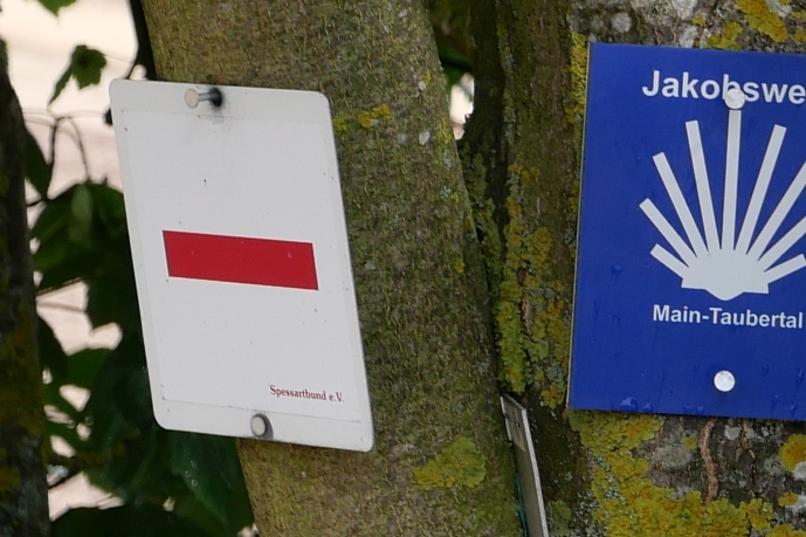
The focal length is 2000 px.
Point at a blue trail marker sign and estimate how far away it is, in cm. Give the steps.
Pixel: (729, 235)
Edge pixels: (727, 414), (732, 52)
Apparent size = sqrt((732 - 727)**2 + (414 - 52)**2) = 362 px
Physical size ~ 15.1 cm
Distance = focal length * physical size / apparent size = 2000 * 15.1 / 362 = 83.4 cm
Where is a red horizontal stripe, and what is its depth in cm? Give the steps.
Pixel: (241, 260)
Edge pixels: (163, 252), (312, 268)
Apparent size = sqrt((312 - 163)**2 + (268 - 252)**2) = 150 px
Physical size ~ 6.2 cm
Distance = focal length * physical size / apparent size = 2000 * 6.2 / 150 = 82.7 cm
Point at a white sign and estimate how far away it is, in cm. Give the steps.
Pixel: (242, 263)
Edge pixels: (194, 87), (290, 440)
Apparent size = sqrt((290 - 194)**2 + (440 - 87)**2) = 366 px
Physical size ~ 15.0 cm
Distance = focal length * physical size / apparent size = 2000 * 15.0 / 366 = 82.0 cm
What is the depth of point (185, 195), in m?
0.82
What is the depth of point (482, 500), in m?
0.83
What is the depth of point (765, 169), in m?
0.83
